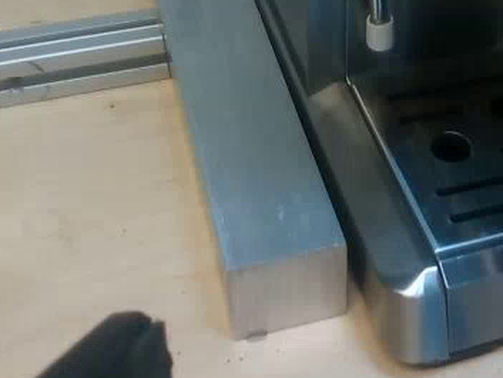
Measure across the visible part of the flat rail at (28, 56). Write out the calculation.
Physical size: about 4.0 cm
Edge pixels: (24, 29), (36, 100)
Size in pixels = sqrt((36 - 24)^2 + (100 - 29)^2) = 72 px
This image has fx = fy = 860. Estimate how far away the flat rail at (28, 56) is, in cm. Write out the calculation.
Distance from the camera = focal length * physical size / size in pixels = 860 * 4.0 / 72 = 47.8 cm
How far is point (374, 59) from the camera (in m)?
0.42
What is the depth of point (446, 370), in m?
0.37
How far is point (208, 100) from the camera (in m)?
0.41
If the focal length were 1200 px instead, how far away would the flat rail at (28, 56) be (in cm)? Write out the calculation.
Distance from the camera = focal length * physical size / size in pixels = 1200 * 4.0 / 72 = 66.7 cm
